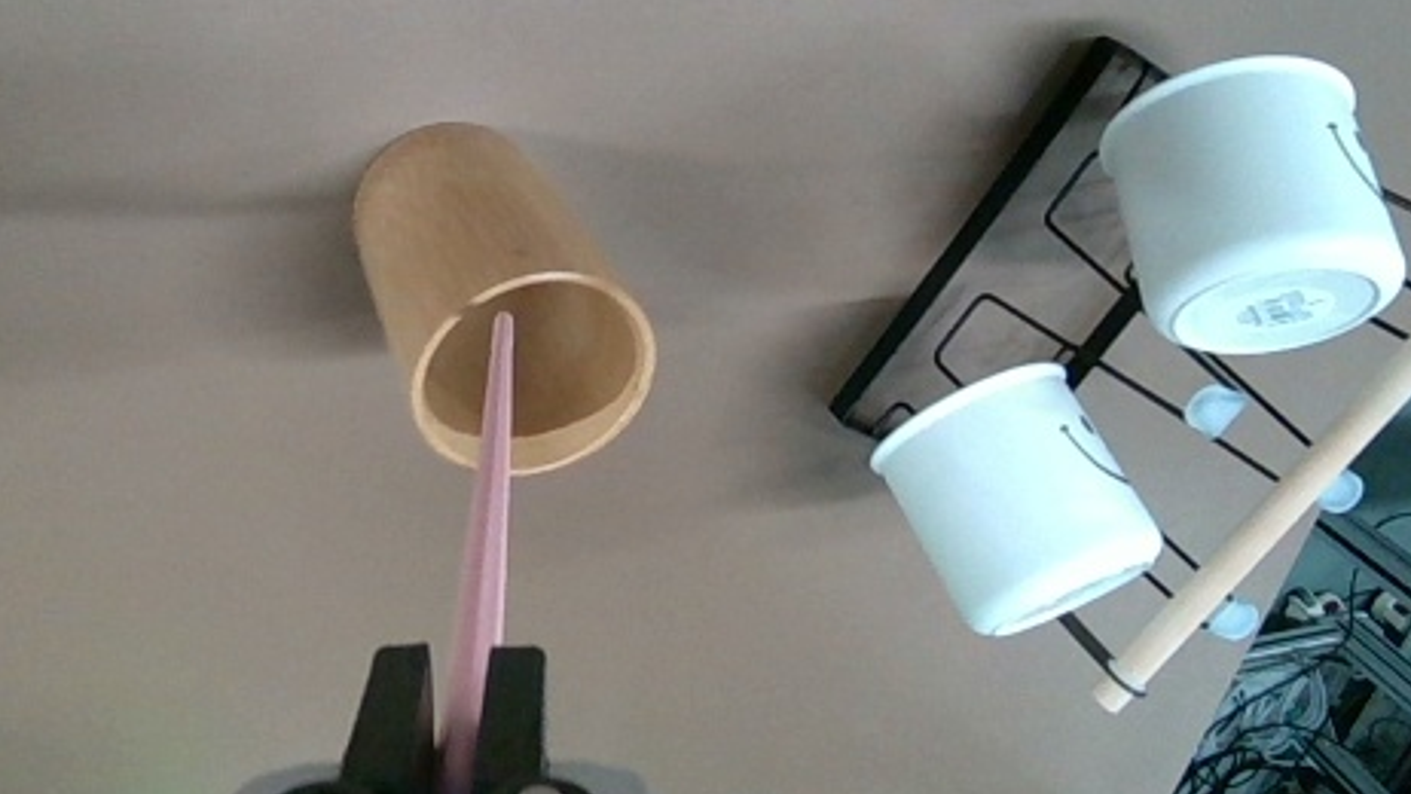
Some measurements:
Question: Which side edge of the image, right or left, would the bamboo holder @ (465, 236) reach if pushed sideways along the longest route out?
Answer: right

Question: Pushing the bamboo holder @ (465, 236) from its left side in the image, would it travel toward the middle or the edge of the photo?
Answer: the middle

